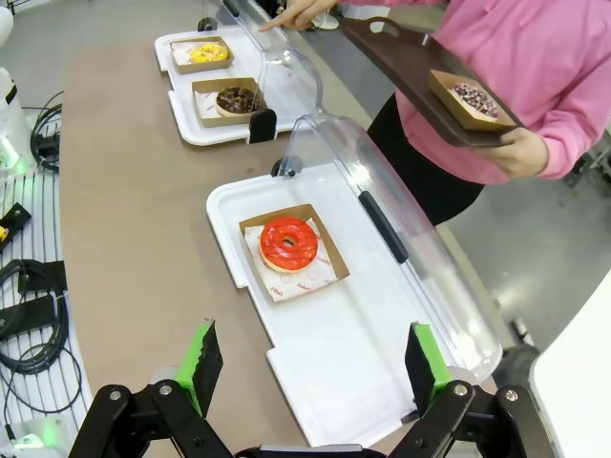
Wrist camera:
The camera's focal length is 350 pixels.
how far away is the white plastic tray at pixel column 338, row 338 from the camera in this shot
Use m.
0.493 m
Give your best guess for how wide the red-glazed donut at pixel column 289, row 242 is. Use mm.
87 mm
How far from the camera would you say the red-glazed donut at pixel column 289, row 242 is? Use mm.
533 mm
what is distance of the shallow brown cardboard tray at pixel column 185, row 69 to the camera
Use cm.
71.5 cm
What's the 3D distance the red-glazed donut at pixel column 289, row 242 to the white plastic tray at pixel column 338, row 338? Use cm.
16.3 cm
